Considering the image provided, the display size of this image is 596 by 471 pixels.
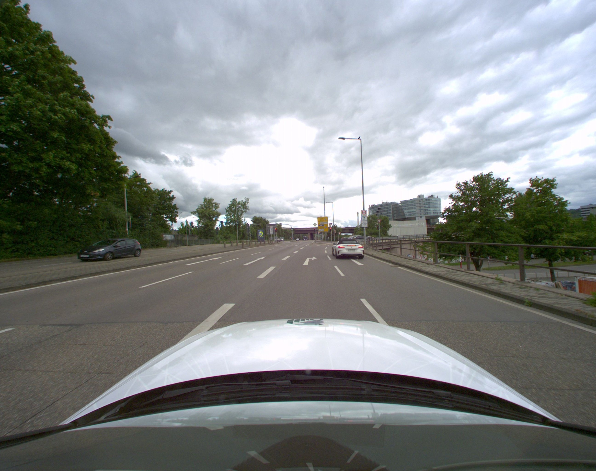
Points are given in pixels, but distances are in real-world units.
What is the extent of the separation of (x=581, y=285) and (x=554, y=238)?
14242 millimetres

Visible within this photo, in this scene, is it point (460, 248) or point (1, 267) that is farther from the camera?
point (460, 248)

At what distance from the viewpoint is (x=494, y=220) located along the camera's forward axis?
23.1 meters

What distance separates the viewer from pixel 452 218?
94.9ft

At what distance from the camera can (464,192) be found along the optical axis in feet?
91.3

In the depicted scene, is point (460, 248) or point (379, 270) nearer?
point (379, 270)

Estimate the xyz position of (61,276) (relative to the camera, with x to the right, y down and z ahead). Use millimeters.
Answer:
(-8754, 1527, 8103)

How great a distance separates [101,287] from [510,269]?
5547cm

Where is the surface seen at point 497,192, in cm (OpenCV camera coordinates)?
(2136, -453, 2438)

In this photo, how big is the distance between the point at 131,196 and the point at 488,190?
130 ft

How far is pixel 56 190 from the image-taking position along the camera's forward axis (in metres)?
19.6

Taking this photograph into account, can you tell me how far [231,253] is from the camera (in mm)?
20157

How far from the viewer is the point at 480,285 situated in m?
6.20

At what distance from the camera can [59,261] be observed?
14570mm

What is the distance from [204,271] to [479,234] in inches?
1154

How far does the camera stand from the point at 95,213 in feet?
67.3

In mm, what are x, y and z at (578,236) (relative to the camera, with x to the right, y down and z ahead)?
(29288, 293, 23647)

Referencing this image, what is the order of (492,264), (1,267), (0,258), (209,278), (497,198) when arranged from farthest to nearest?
(492,264)
(497,198)
(0,258)
(1,267)
(209,278)

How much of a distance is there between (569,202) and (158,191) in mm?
51341

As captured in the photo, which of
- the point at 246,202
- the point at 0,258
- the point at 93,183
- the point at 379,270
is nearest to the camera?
the point at 379,270

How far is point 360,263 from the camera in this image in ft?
40.7

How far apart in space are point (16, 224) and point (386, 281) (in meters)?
23.3

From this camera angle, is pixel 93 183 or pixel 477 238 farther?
pixel 477 238
